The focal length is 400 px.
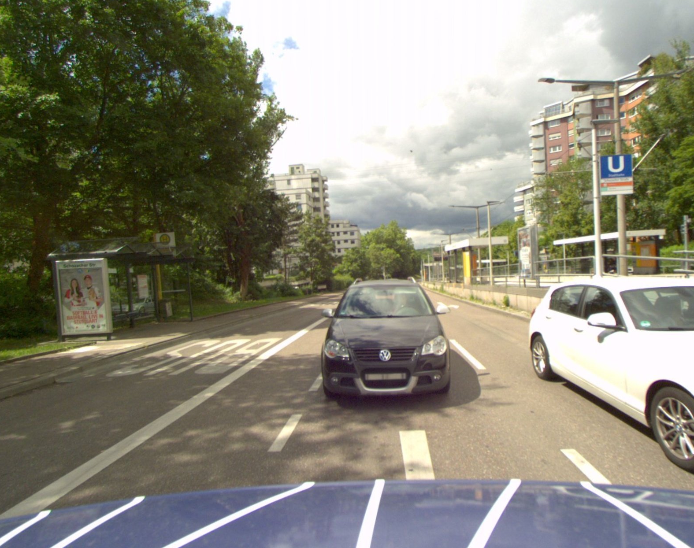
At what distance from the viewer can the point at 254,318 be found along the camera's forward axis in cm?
1687

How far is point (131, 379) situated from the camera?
24.7 feet

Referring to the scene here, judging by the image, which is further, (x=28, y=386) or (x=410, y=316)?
(x=28, y=386)

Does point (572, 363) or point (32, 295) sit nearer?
point (572, 363)

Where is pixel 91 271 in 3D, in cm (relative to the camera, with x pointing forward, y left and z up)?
(1116, 662, 4)

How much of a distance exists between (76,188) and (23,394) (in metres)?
8.69

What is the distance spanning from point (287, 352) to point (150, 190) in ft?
29.5

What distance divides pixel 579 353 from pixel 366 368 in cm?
238

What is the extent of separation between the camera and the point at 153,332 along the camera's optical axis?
1385 cm

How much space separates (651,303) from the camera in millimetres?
3874

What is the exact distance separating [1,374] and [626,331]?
1032 centimetres

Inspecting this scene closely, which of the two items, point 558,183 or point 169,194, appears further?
point 558,183

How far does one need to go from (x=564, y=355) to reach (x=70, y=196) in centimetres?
1729

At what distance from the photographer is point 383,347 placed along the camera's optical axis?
472 centimetres

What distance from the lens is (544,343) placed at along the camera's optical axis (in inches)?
201

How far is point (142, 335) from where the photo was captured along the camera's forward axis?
13411 mm

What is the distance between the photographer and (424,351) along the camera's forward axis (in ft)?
15.1

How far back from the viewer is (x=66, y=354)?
992 centimetres

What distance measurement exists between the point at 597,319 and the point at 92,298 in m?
11.7

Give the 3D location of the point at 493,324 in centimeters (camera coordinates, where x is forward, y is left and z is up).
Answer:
(1249, -477, -163)

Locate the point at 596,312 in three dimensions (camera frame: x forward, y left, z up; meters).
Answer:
(4.49, -2.97, -0.46)

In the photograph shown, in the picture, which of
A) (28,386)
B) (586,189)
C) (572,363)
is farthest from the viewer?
(586,189)

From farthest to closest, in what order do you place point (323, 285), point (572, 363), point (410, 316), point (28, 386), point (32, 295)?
point (323, 285)
point (32, 295)
point (28, 386)
point (410, 316)
point (572, 363)
